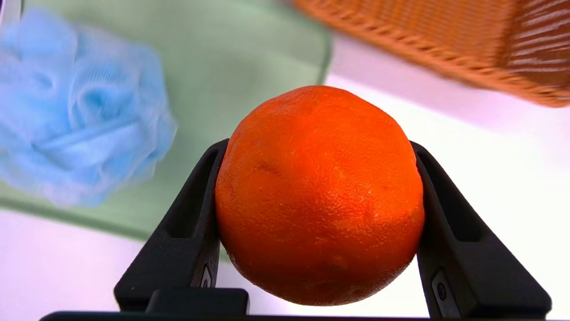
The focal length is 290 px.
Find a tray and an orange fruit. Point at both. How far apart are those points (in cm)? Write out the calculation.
Tray: pixel (244, 50), depth: about 30.3 cm
Orange fruit: pixel (319, 192), depth: about 7.6 cm
Gap across the image: about 13.6 cm
Depth gap = 30.3 - 7.6 = 22.7 cm
Total distance = sqrt(gap across the image^2 + depth gap^2) = sqrt(13.6^2 + 22.7^2) = 26.5 cm
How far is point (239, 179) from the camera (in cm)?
8.5
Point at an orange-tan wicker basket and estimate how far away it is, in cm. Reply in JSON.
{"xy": [493, 43], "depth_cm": 33.3}
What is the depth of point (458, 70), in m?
0.247
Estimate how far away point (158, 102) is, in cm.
21.9
